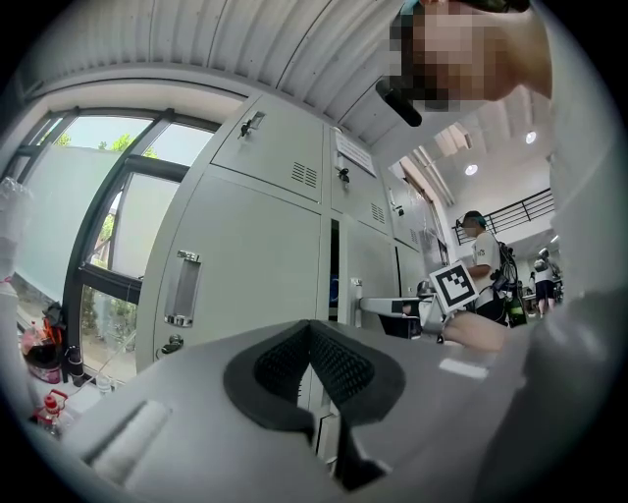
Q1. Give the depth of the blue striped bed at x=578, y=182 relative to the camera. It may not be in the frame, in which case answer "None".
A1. None

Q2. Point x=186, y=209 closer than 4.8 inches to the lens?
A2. No

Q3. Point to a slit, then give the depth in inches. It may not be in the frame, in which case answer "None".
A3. x=334, y=279, 12.3 inches

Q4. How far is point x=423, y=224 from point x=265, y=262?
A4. Close to 37.2 inches.

